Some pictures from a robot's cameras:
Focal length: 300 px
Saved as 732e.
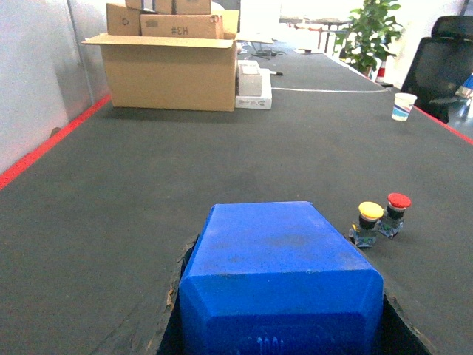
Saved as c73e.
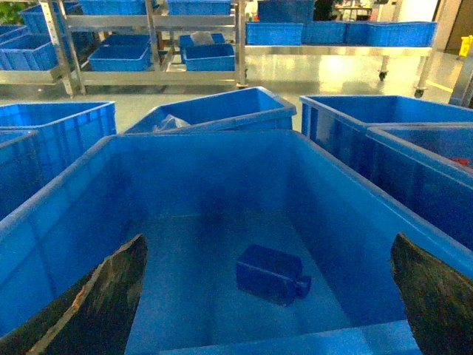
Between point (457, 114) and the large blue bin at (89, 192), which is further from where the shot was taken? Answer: Point (457, 114).
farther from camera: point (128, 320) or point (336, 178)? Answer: Point (336, 178).
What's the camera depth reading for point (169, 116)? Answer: Around 77.3 centimetres.
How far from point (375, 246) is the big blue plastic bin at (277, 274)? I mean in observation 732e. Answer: Around 53.4 centimetres.
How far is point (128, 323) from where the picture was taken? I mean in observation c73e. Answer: Around 8.5 centimetres.
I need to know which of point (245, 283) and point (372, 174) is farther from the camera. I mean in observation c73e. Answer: Point (372, 174).
